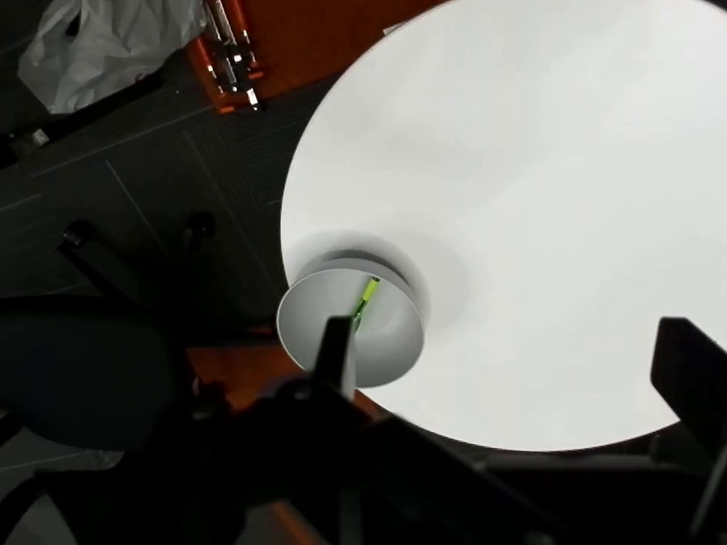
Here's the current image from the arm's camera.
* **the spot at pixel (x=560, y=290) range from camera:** 63 centimeters
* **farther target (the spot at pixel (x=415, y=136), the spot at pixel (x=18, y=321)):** the spot at pixel (x=18, y=321)
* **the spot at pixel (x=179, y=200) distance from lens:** 146 centimeters
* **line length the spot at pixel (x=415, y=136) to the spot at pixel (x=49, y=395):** 111 centimeters
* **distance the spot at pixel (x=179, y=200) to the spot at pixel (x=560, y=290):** 111 centimeters
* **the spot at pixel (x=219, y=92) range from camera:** 130 centimeters
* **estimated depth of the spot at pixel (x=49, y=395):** 128 centimeters
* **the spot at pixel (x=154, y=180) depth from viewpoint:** 144 centimeters
